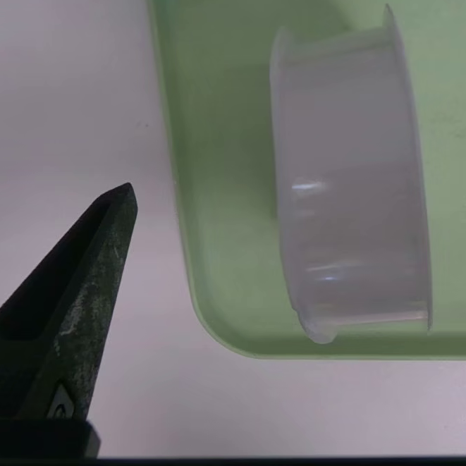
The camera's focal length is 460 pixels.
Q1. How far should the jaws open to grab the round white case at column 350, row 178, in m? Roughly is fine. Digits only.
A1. 0.03

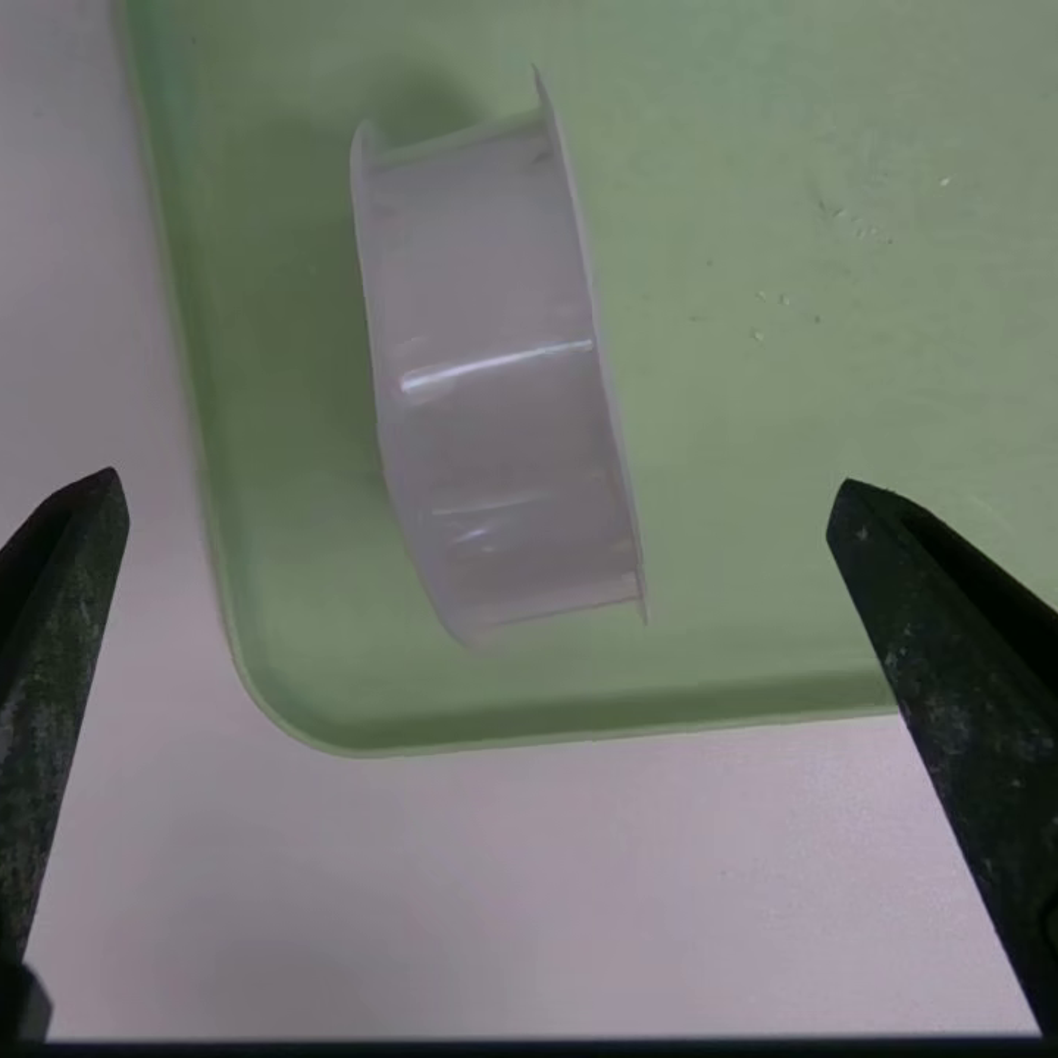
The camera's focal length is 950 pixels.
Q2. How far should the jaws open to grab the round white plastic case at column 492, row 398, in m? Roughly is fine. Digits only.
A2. 0.03

